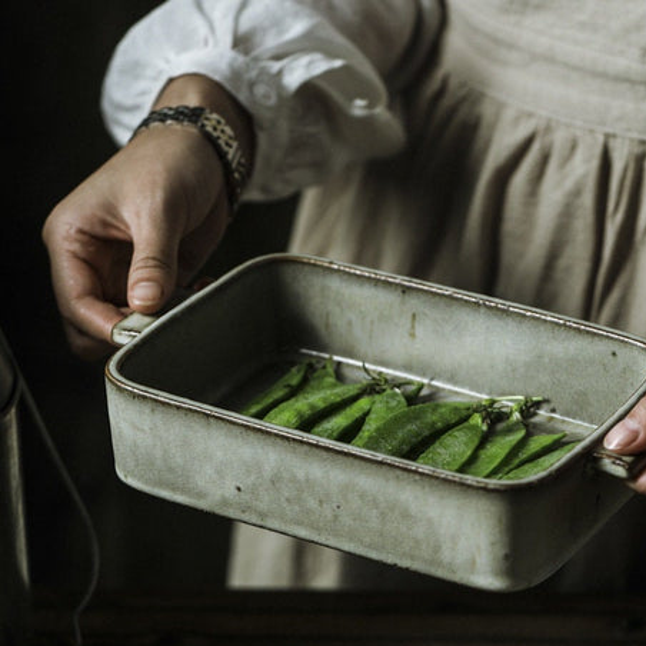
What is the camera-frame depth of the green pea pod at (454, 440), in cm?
108.8
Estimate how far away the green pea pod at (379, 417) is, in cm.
111.8
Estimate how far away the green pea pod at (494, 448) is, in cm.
108.9
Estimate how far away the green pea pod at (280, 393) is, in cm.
114.2
